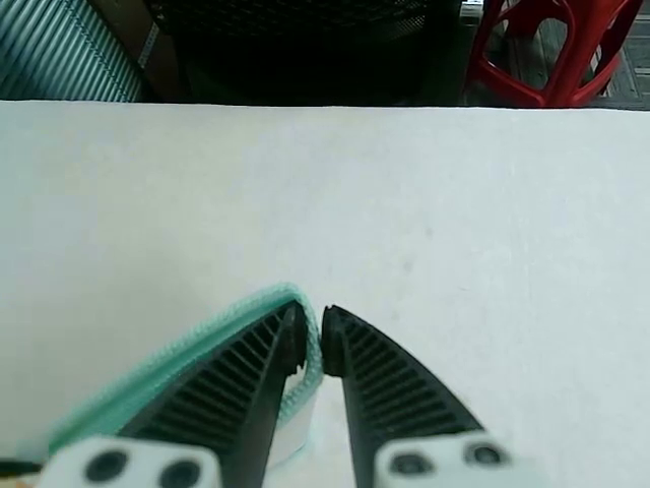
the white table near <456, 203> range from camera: 14.5 in.
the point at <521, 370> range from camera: 12.3 in.
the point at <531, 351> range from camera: 12.5 in.
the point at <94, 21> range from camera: 40.5 in.
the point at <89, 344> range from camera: 13.0 in.
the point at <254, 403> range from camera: 3.9 in.
